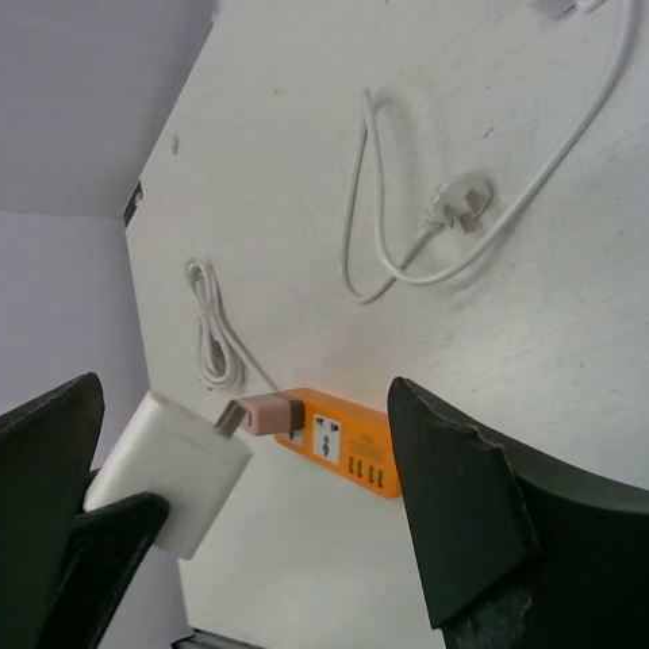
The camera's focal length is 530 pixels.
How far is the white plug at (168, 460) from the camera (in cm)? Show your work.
Physical span ~ 5.4 cm
Edge pixels: (123, 434), (228, 496)
Span in the image = sqrt((228 - 123)**2 + (496 - 434)**2) = 122 px
Depth = focal length * physical span / span in the image = 530 * 5.4 / 122 = 23.5 cm
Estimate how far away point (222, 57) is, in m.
0.616
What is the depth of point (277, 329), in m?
0.535
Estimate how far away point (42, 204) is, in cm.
91.9
